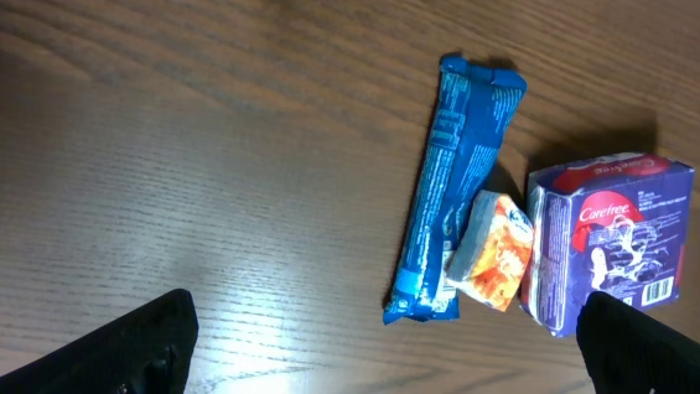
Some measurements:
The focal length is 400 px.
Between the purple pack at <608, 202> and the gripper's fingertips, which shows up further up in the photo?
the purple pack at <608, 202>
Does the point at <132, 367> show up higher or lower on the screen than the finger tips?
lower
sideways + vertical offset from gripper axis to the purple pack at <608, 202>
15.7 cm right, then 6.9 cm down
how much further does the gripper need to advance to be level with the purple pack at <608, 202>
17.1 cm
